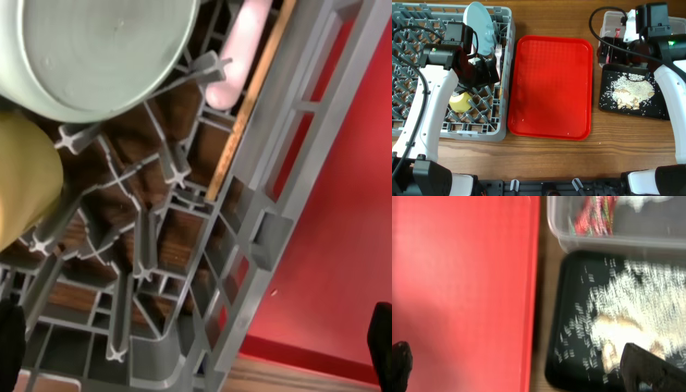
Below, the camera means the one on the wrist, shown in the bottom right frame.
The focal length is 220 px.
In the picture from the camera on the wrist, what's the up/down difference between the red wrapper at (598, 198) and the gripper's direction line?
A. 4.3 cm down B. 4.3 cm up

B.

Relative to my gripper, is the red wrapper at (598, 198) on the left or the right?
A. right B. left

A.

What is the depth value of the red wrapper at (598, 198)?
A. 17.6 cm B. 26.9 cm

B.

